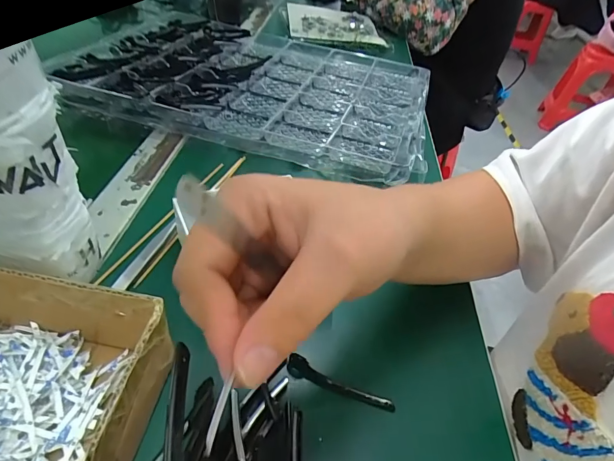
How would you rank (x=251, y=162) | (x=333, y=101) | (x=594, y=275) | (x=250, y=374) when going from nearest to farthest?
(x=250, y=374)
(x=594, y=275)
(x=251, y=162)
(x=333, y=101)

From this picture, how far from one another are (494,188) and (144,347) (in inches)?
9.94

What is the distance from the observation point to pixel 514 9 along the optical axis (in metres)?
0.938

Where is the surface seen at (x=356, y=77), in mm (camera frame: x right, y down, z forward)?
(74, -231, 585)

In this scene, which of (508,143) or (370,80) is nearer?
(370,80)

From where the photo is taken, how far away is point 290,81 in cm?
54.1

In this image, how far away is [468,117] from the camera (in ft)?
3.429

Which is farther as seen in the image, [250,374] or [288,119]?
[288,119]

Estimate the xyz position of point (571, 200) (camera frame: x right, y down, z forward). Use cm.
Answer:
(17.3, -1.9, 25.5)

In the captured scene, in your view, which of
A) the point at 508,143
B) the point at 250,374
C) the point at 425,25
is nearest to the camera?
the point at 250,374

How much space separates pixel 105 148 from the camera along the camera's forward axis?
47.8 cm

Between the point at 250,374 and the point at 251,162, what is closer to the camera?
the point at 250,374

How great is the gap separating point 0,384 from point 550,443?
0.294 metres

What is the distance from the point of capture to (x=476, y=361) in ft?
0.965

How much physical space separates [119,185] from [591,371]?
1.266 ft

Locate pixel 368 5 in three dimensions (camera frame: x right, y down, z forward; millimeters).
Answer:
(140, -510, 881)

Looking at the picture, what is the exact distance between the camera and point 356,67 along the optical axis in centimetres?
61.2

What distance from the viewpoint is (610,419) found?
0.181 m

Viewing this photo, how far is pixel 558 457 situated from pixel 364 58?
56.3 centimetres

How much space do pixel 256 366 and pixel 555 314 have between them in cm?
18.6

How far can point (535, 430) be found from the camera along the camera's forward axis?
0.217 meters

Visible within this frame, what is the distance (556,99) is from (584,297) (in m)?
2.494

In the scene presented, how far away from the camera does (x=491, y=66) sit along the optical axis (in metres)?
0.970
